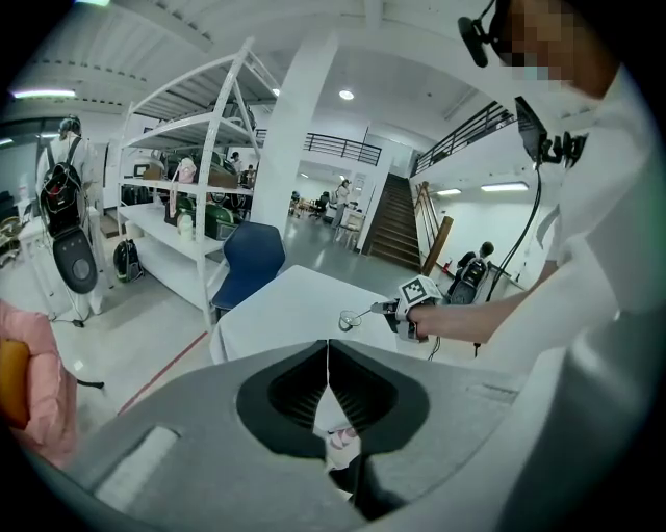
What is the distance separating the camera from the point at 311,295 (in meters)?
0.764

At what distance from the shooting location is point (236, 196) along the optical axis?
133.5 cm

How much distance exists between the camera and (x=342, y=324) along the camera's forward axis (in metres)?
0.524

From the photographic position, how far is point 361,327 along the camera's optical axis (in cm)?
64.2

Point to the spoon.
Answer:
(367,309)

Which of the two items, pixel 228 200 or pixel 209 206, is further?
pixel 228 200

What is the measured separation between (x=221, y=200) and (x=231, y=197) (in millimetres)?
158

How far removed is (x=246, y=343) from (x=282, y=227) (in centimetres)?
108.8

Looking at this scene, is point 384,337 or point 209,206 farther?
point 209,206

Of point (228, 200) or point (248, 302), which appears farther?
point (228, 200)

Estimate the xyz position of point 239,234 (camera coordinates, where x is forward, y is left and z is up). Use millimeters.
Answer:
(1036, 675, 218)

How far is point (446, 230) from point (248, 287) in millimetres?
3200

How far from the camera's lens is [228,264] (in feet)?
3.504

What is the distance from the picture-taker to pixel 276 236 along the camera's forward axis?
1.139m

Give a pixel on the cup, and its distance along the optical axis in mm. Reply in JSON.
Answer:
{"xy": [347, 322], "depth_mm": 520}

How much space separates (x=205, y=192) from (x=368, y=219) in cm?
292.1

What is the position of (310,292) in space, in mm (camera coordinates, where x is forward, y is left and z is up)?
(783, 113, -144)

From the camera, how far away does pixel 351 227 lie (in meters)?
3.388

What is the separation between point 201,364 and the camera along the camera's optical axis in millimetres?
779
